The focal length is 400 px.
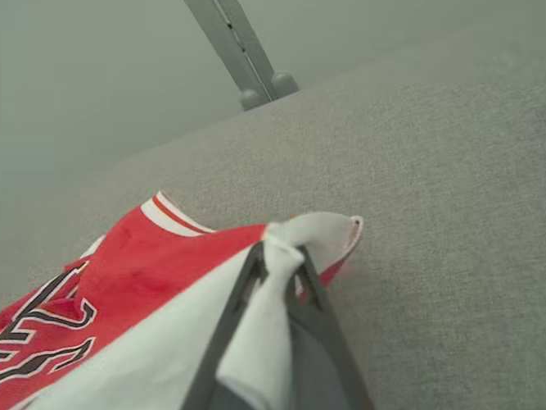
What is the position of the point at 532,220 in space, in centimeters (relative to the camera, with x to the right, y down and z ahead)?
(12.9, 0.8, 20.4)

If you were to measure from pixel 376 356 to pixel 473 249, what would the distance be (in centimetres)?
7.3

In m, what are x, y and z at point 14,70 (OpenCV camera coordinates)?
(-0.492, -0.255, 0.756)

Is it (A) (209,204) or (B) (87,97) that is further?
(B) (87,97)

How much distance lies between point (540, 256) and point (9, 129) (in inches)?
38.99

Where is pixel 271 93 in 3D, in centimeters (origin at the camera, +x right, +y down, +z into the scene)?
(-0.5, -20.7, 75.9)

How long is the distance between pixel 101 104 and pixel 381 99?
0.645 meters

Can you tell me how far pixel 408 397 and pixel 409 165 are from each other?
14.2 cm

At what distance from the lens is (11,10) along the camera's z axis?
67.1 centimetres

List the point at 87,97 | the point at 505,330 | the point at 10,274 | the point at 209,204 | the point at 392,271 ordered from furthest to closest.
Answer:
the point at 87,97, the point at 10,274, the point at 209,204, the point at 392,271, the point at 505,330

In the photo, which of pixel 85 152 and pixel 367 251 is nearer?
pixel 367 251

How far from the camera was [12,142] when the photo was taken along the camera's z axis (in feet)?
2.918

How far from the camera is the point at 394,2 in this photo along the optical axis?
24.74 inches

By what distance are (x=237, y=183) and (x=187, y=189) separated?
2.27 inches

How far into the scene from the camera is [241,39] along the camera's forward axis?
693mm

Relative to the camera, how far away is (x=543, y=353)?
16.7 cm

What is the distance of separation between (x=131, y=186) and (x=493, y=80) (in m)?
0.339

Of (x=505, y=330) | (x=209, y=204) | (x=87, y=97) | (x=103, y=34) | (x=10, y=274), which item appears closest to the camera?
(x=505, y=330)

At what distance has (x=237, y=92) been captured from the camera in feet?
2.486

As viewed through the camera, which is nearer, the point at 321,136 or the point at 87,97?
the point at 321,136

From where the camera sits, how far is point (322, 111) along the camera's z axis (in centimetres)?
35.8

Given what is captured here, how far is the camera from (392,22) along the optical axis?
652mm

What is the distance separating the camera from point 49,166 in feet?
3.076
